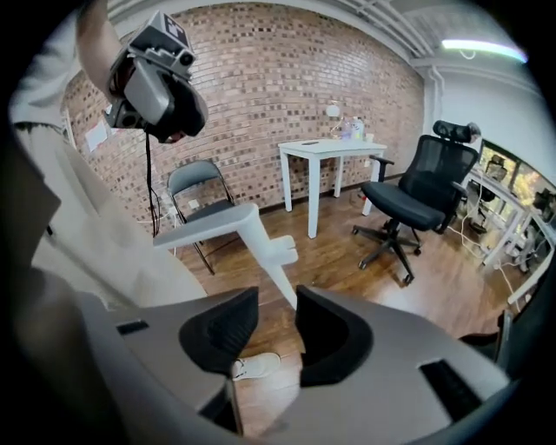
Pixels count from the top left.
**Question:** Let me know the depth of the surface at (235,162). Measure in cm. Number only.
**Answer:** 117.1

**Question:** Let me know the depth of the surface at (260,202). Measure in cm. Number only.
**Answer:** 149.6

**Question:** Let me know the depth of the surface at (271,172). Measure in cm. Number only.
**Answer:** 134.2

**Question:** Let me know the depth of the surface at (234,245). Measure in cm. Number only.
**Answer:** 121.8

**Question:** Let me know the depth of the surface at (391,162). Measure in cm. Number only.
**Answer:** 71.7

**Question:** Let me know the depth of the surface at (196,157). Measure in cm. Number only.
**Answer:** 102.0

